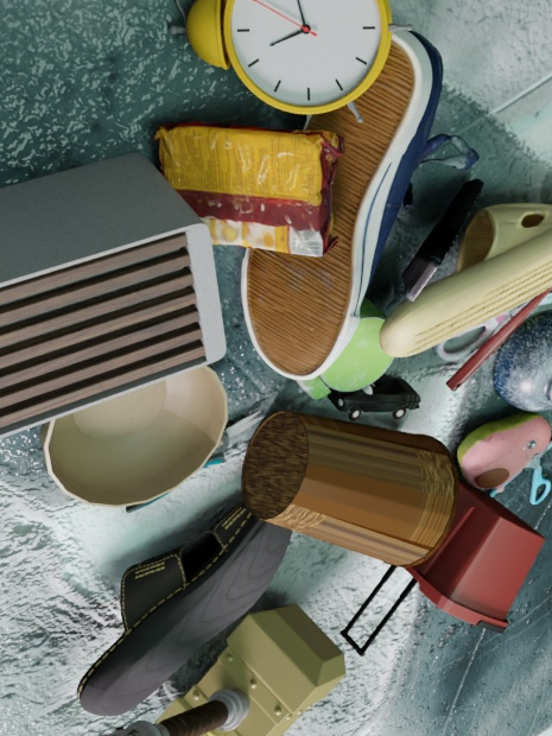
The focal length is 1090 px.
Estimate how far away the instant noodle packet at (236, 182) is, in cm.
78.9
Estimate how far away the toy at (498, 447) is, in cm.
116.6
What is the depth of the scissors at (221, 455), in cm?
96.6
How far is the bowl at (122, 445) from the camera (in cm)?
88.1
